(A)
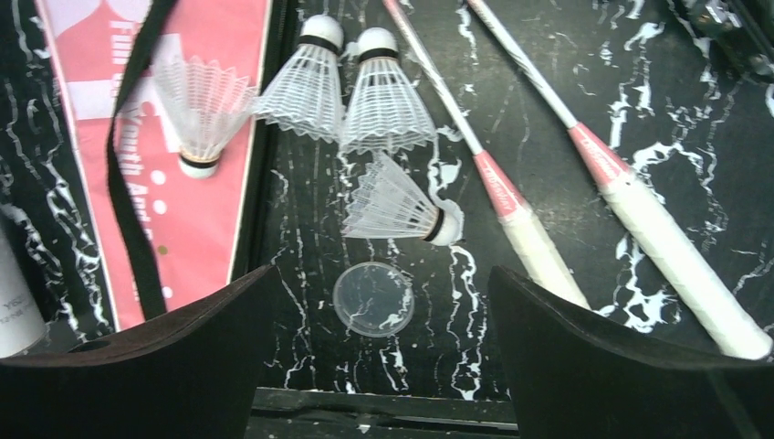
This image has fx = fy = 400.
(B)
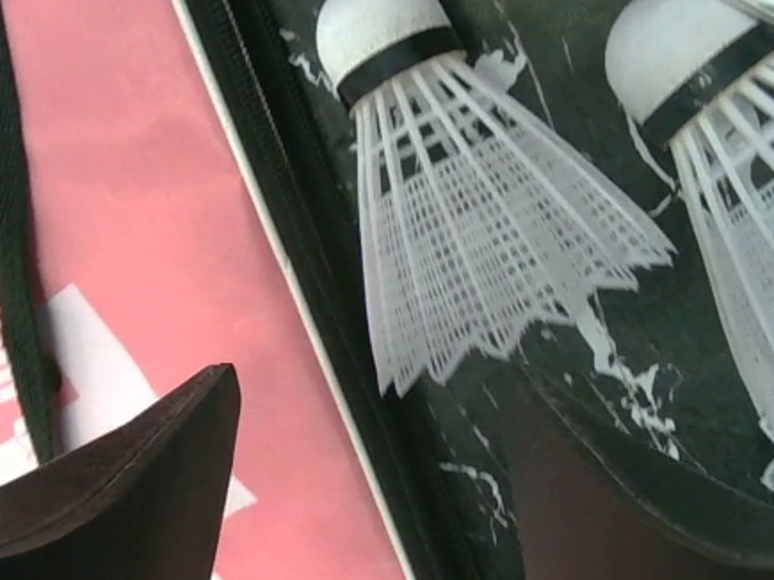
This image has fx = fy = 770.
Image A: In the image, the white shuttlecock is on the left.
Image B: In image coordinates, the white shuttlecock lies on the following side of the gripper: right.
